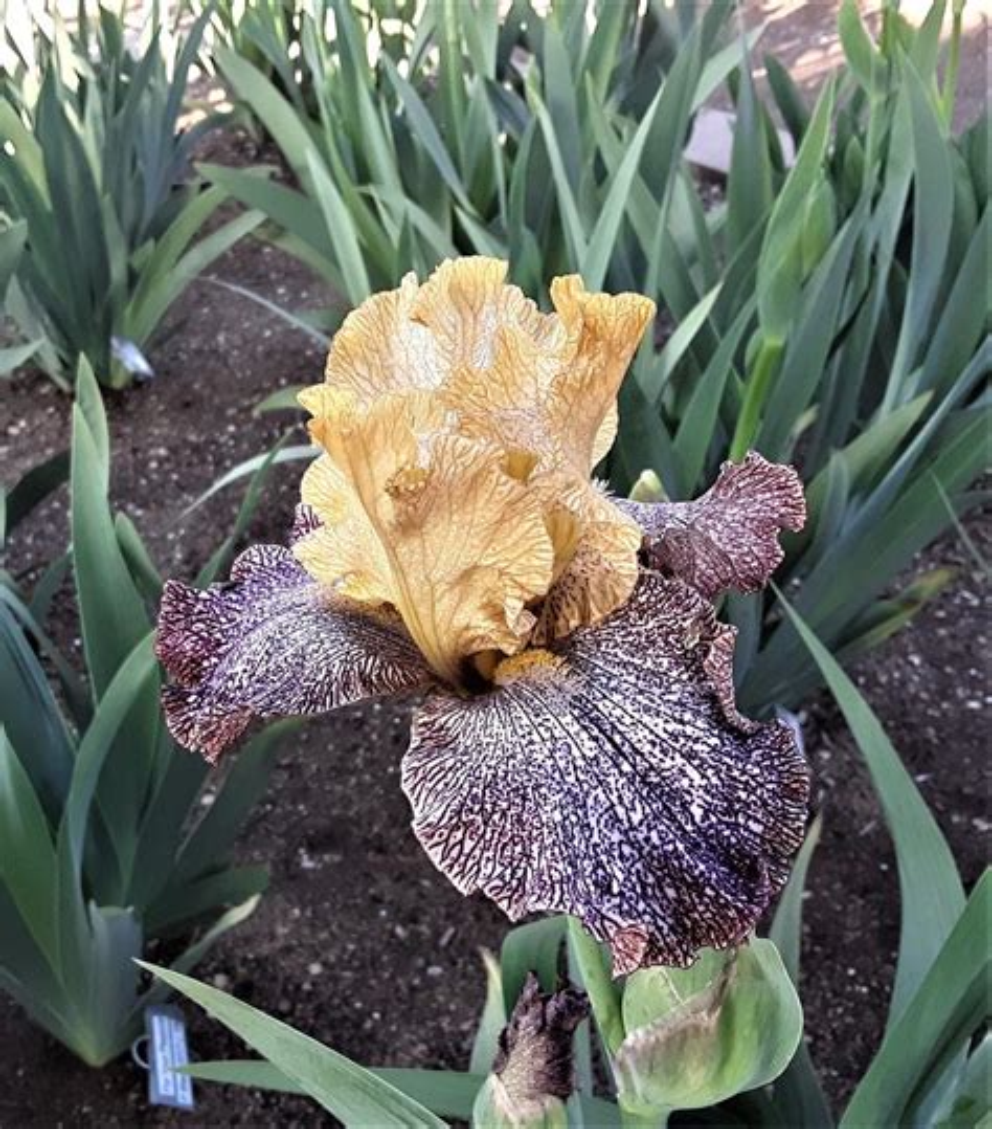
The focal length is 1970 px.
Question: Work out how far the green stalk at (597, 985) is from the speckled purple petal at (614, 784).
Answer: about 56 millimetres

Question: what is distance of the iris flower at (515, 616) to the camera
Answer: about 417 millimetres

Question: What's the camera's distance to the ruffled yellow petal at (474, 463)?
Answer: about 402 millimetres

